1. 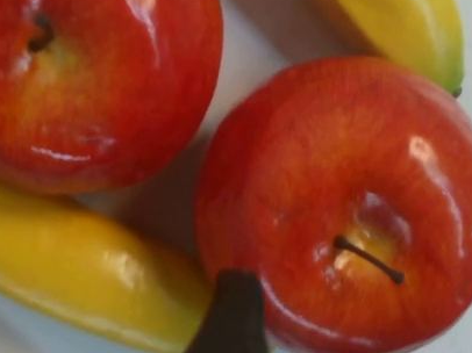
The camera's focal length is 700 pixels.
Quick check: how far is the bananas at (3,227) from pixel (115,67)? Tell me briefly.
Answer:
Straight line: 7.1 cm.
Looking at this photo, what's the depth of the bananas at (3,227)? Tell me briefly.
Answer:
20.5 cm.
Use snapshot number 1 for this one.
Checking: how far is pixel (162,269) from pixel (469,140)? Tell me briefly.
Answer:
Roughly 9.7 cm.
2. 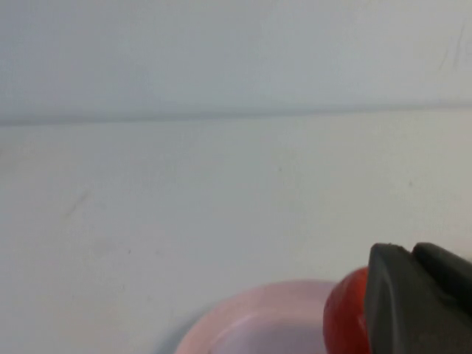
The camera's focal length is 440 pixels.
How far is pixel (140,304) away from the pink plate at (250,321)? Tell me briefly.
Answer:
Best guess: 9.5 cm.
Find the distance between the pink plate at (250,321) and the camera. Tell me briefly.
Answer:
Around 34.1 cm.
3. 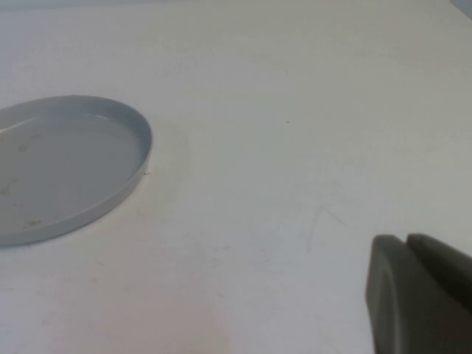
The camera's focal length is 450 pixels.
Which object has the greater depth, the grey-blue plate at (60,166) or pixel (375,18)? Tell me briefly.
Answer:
Pixel (375,18), by depth.
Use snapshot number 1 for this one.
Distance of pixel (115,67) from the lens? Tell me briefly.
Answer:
About 16.2 cm.
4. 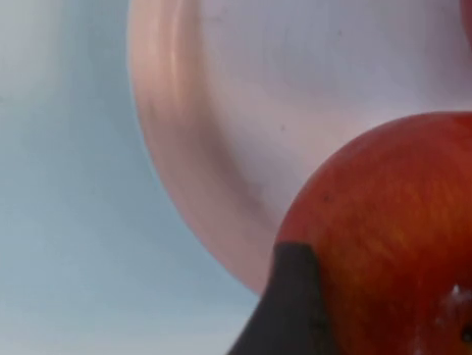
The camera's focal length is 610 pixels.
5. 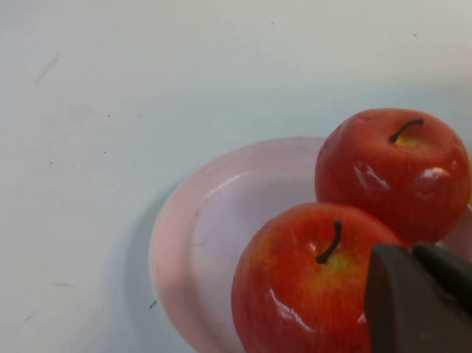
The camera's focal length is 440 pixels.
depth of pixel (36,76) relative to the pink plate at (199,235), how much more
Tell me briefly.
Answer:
by 18.1 cm
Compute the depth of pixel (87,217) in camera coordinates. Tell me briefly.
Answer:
The depth is 31.6 cm.
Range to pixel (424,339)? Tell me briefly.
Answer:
It's 6.5 cm away.
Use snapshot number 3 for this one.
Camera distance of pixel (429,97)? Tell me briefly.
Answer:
46.2 cm from the camera.
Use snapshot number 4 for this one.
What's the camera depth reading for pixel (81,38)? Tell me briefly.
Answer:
21.9 cm, roughly.
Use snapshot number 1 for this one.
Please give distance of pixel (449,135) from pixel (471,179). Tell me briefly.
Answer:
Roughly 1.2 cm in a straight line.
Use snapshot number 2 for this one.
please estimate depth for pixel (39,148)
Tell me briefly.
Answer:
It's roughly 67.8 cm from the lens.
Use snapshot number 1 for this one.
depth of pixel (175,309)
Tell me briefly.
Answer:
Roughly 21.3 cm.
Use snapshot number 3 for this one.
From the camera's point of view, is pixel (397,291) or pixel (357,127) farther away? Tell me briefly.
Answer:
Pixel (357,127) is farther.
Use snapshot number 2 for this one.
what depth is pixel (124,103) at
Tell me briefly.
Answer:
Close to 67.4 cm.
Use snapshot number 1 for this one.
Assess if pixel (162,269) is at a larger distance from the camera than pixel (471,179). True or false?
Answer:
true
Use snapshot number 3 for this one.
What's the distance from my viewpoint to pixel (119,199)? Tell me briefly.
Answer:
Roughly 35.0 cm.
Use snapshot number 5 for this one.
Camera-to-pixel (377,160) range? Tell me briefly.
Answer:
About 21.9 cm.
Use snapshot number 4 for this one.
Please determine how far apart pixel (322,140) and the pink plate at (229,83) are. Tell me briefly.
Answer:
Close to 3.9 cm.
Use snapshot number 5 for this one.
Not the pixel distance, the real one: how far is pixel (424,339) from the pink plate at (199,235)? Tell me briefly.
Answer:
23.0 cm
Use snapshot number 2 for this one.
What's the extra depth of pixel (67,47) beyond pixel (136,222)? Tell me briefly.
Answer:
Depth difference is 14.3 cm.
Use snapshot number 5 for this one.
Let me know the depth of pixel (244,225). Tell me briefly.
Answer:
Roughly 29.3 cm.
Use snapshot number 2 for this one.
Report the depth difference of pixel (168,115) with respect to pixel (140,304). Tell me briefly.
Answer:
Something like 31.8 cm.
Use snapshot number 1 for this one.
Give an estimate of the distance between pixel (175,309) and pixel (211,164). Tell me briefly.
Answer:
Around 5.3 cm, point to point.
